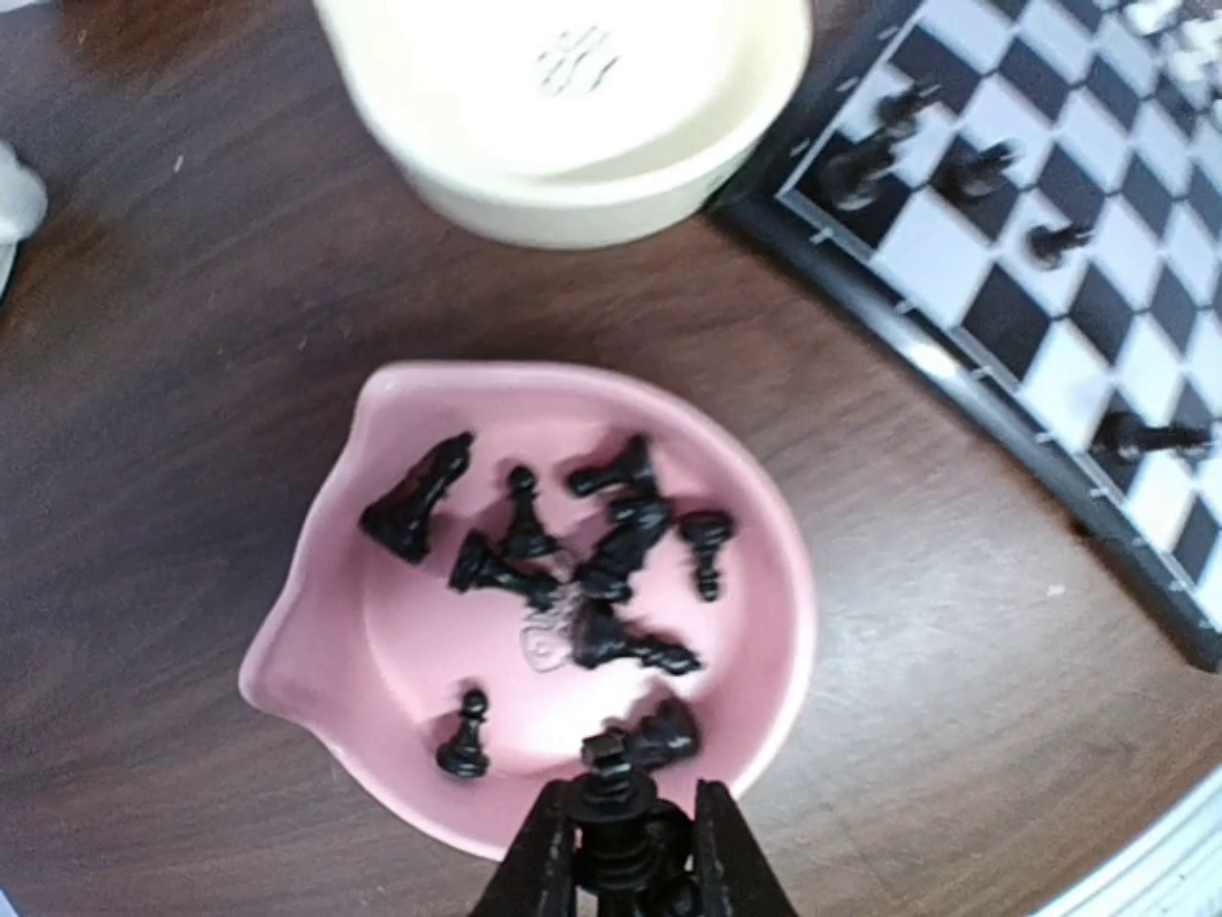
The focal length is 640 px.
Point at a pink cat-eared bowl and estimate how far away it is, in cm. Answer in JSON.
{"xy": [367, 654], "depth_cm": 16.6}
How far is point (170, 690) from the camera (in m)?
0.177
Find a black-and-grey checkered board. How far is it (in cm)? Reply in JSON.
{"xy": [1096, 335], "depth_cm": 17.5}
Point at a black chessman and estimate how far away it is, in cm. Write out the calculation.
Position in the image: (396, 520)
Endpoints: (384, 545), (470, 458)
Apparent size = √((470 − 384)² + (545 − 458)²) = 122 px
Physical size ≈ 3.2 cm
Depth = focal length × physical size ÷ apparent size = 640 × 3.2 ÷ 122 = 16.8 cm
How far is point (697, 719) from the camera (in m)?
0.172
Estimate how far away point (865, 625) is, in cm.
19.0
